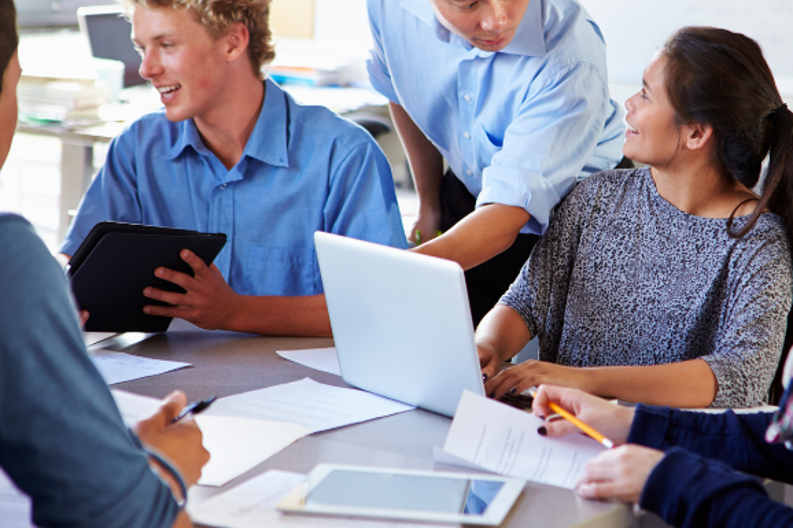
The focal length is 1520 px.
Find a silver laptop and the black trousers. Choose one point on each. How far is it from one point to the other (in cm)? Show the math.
Silver laptop: at (399, 322), depth ≈ 187.0 cm
Black trousers: at (497, 266), depth ≈ 274.7 cm
Gap in the image plane ≈ 9.3 cm
Depth gap = 274.7 - 187.0 = 87.7 cm
Total distance = √(gap in the image plane² + depth gap²) = √(9.3² + 87.7²) = 88.2 cm
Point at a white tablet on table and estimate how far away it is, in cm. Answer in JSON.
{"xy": [405, 495], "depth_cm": 165.6}
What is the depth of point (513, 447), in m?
1.779
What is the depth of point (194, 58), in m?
2.318
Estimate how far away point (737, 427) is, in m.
1.830
